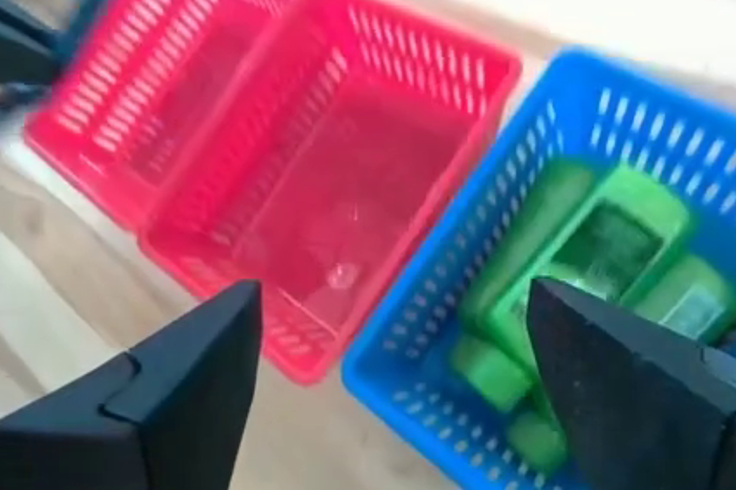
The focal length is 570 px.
From the middle of the image, which direction, right or left, should a sideways sweep go so that it meets the barcode label located at (697, 309) on its way to the border?

Right.

Would the barcode label located at (697, 309) be in the half of this photo touching the neighbouring image if the neighbour went on the left?

No.

